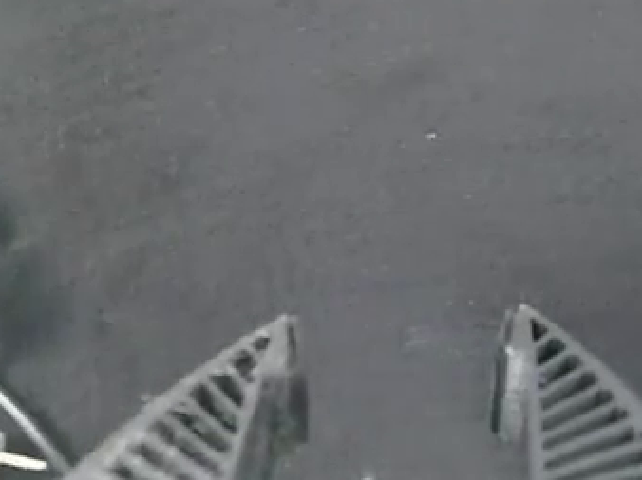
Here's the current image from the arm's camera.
> Estimate the camera's range to pixel (162, 384). Measure in m.
0.205 metres
> Let me know the depth of pixel (249, 243). Measure in m.
0.215 metres
> How far into the scene is pixel (397, 236), counting from the camera? Measure in m.
0.207 metres
